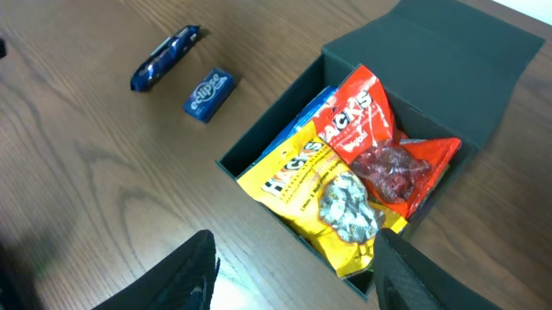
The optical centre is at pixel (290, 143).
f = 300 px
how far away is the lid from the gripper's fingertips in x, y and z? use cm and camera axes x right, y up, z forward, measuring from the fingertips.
(22.0, 15.7, 32.1)
